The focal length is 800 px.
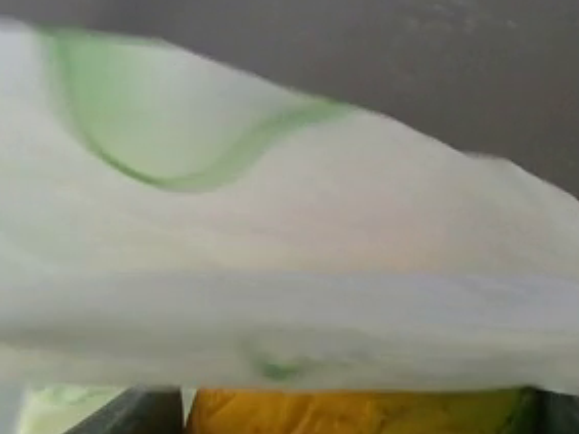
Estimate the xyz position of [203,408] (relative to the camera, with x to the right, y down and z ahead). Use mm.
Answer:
(-13, 30, 127)

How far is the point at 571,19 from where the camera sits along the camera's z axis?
0.253 metres

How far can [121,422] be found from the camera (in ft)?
0.377

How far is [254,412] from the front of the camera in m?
0.120

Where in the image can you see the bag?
(238, 254)

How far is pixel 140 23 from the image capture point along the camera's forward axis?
14.17 inches

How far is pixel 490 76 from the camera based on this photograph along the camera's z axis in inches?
10.65

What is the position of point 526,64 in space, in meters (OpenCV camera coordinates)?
(0.079, -0.050, 0.263)

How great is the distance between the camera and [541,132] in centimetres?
26.2

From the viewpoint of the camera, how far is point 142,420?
11.7cm

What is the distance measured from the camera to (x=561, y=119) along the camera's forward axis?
0.258 m
